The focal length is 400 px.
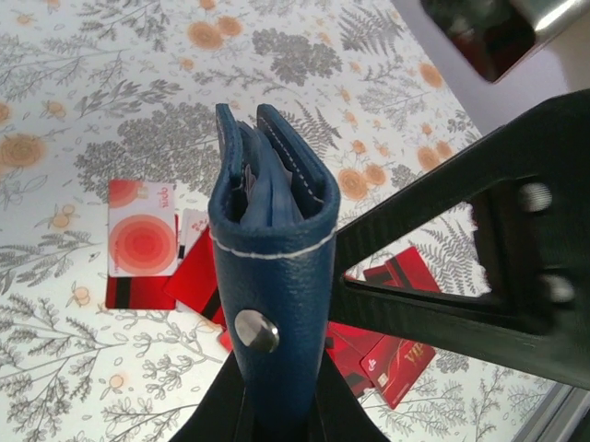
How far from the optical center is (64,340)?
27.3cm

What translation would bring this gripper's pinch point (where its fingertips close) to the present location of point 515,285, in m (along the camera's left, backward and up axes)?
(-0.060, -0.010, 0.017)

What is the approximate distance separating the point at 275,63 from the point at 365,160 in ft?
0.531

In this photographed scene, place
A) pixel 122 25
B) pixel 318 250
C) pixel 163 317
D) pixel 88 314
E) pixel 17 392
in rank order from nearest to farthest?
pixel 318 250 → pixel 17 392 → pixel 88 314 → pixel 163 317 → pixel 122 25

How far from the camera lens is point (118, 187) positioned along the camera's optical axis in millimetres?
333

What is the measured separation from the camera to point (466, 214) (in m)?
0.538

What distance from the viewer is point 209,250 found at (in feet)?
1.133

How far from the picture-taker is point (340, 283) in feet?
0.363

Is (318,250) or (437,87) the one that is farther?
(437,87)

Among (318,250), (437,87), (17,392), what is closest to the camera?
(318,250)

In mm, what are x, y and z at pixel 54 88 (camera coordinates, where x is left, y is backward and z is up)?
(214, -340, 118)

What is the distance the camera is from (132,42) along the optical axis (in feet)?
1.307

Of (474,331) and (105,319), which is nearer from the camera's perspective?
(474,331)

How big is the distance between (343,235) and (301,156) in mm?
45

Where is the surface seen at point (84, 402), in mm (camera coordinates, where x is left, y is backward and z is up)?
(145, -265, -125)

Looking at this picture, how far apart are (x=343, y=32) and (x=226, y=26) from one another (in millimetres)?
186

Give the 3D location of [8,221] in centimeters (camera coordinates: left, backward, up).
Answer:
(21.4, -28.4, 0.0)

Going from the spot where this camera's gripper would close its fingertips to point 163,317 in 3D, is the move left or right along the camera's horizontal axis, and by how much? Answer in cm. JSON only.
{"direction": "left", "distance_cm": 10.1}

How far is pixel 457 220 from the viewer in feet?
1.716

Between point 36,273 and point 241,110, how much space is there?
0.253 metres

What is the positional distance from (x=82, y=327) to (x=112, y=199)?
4.18 inches

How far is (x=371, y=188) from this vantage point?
1.557 feet

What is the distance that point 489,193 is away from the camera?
0.111 metres

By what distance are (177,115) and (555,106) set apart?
35.6 centimetres

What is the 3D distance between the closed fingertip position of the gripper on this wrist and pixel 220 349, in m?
0.245

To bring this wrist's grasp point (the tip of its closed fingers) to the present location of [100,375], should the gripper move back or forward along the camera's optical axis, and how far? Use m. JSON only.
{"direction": "forward", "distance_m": 0.180}

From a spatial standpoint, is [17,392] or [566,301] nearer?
[566,301]
